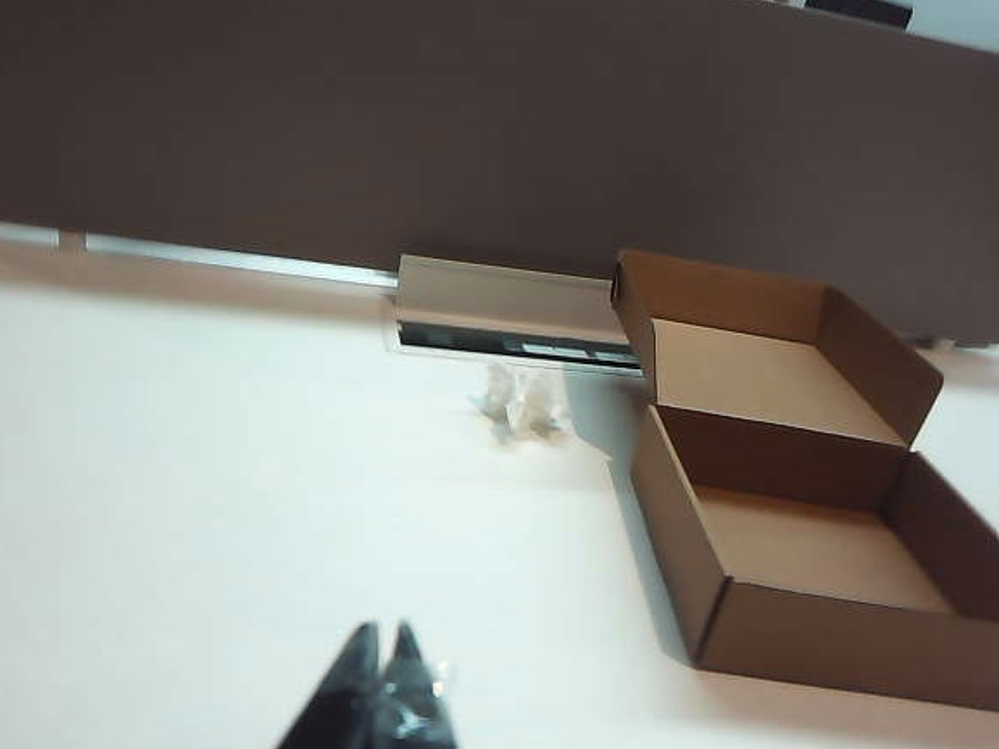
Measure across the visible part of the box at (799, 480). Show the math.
Physical span ≈ 21.5 cm
Opposite edges: (634, 480), (944, 480)
Span in the image = 944 − 634 = 310 px
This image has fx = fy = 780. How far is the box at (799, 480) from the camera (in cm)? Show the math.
Distance = focal length × physical span ÷ span in the image = 780 × 21.5 ÷ 310 = 54.1 cm
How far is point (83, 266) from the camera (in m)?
0.745
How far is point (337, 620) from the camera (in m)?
0.410
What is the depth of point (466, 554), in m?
0.473
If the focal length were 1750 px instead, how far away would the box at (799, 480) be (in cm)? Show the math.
Distance = focal length × physical span ÷ span in the image = 1750 × 21.5 ÷ 310 = 121.4 cm
